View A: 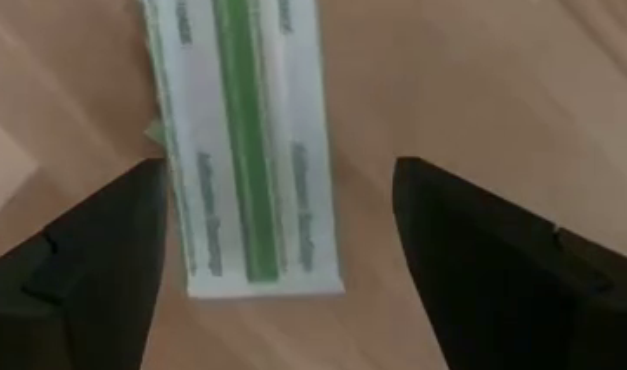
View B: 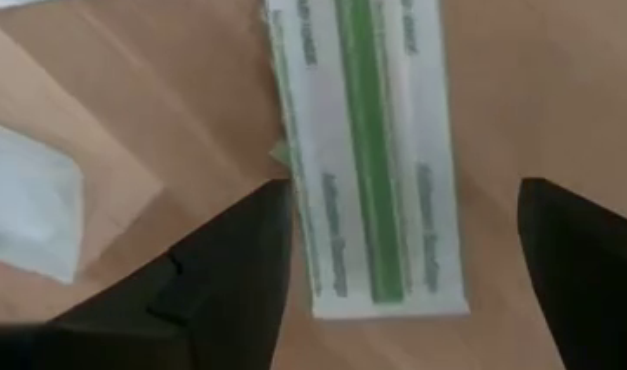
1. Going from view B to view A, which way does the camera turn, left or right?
Right.
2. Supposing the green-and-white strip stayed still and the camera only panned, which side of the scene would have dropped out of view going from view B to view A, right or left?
Left.
